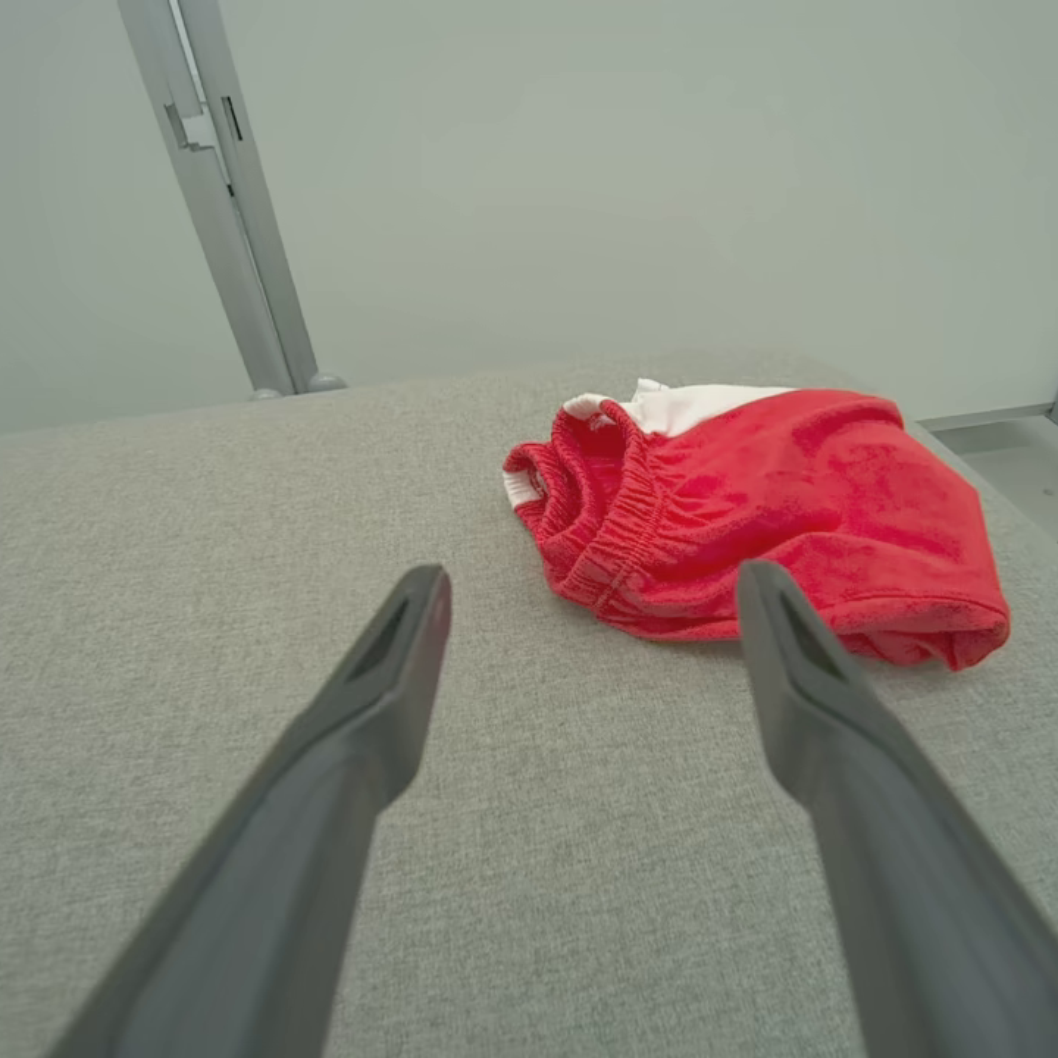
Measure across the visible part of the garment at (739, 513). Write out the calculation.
Physical size ~ 18.4 cm
Edges: (506, 490), (986, 539)
Apparent size = sqrt((986 - 506)**2 + (539 - 490)**2) = 482 px
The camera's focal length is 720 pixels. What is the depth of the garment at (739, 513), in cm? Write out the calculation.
Depth = focal length * physical size / apparent size = 720 * 18.4 / 482 = 27.5 cm
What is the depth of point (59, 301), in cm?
64.7
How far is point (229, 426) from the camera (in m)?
0.409
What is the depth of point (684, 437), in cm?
30.4
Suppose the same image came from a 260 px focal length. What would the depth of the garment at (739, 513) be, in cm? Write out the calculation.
Depth = focal length * physical size / apparent size = 260 * 18.4 / 482 = 9.9 cm
